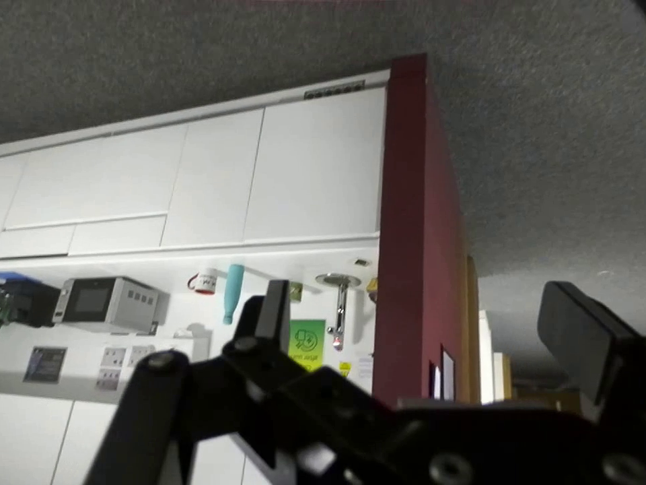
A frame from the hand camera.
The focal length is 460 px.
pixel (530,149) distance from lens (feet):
8.5
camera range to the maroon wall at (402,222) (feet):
5.7
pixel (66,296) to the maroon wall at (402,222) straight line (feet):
6.4
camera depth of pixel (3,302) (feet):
9.2
